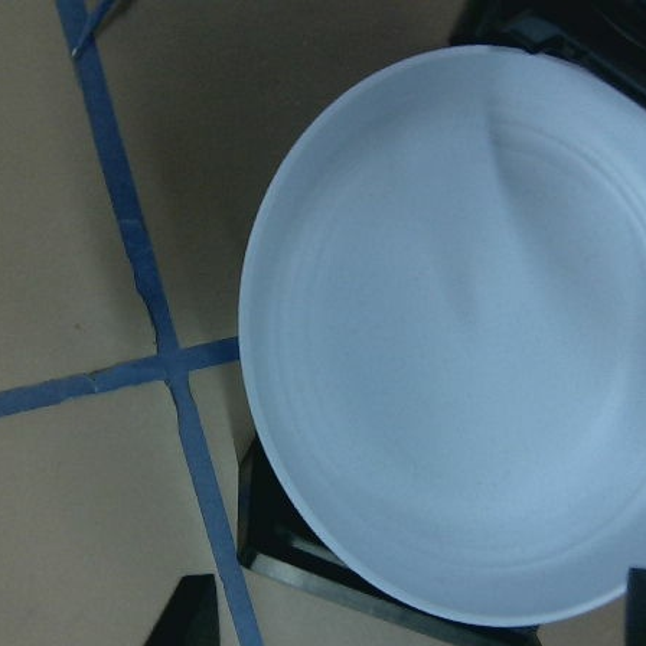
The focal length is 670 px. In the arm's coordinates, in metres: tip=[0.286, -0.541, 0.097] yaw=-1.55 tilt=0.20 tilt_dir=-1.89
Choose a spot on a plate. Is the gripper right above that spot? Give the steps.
Plate: at (496, 325)
Where the gripper would land: (351, 459)
Offset right in the image: about 0.060 m
Offset up in the image: about 0.047 m
Image right, in the arm's axes = (cos(yaw), sin(yaw)) = (cos(-1.55), sin(-1.55)) = (0.021, -1.000)
Image up, in the arm's axes = (-sin(yaw), cos(yaw)) = (1.000, 0.021)
Move = offset right * image right + offset up * image up = 0.060 * (0.021, -1.000) + 0.047 * (1.000, 0.021) = (0.048, -0.059) m
Goal = tip + move = (0.286, -0.541) + (0.048, -0.059) = (0.334, -0.600) m
Length of the move = sqrt(0.048^2 + (-0.059)^2) = 0.076 m
Lined up (within 0.02 m)? 0.076 >= 0.02, so no
